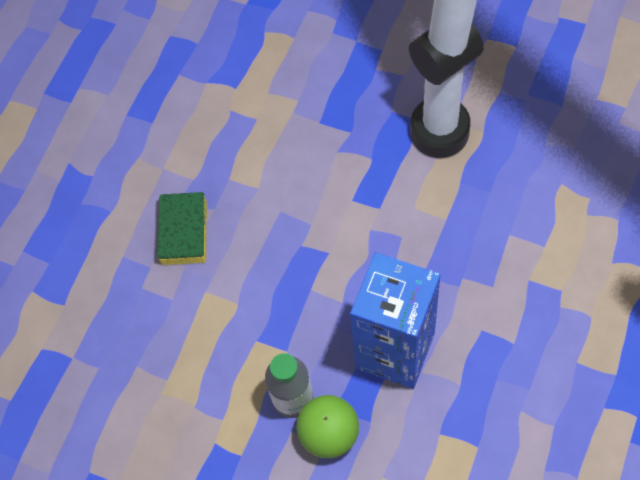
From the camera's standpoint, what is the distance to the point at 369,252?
1406 millimetres

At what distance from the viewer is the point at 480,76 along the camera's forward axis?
1.504 meters

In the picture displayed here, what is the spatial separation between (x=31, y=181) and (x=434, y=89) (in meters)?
0.555

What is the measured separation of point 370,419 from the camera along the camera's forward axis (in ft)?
4.321

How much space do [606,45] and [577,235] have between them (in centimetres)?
29.2

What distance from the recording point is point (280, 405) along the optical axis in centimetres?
128.1

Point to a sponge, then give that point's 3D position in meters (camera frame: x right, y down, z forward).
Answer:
(182, 228), at (-0.175, -0.015, 1.407)

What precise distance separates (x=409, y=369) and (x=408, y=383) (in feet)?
0.182

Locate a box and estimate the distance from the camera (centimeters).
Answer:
(394, 319), 116.2 centimeters

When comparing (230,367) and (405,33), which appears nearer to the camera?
(230,367)

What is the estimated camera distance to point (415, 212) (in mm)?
1426

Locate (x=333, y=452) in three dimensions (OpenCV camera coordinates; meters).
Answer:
(0.015, 0.242, 1.257)

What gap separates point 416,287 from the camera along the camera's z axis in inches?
46.29

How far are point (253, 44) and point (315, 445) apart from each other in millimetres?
594

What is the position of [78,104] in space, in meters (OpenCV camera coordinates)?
(-0.334, -0.187, 1.525)

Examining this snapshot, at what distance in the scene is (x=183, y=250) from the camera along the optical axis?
139.4 centimetres

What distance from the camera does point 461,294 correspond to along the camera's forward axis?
1.375 meters

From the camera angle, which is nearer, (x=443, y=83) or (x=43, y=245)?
(x=443, y=83)
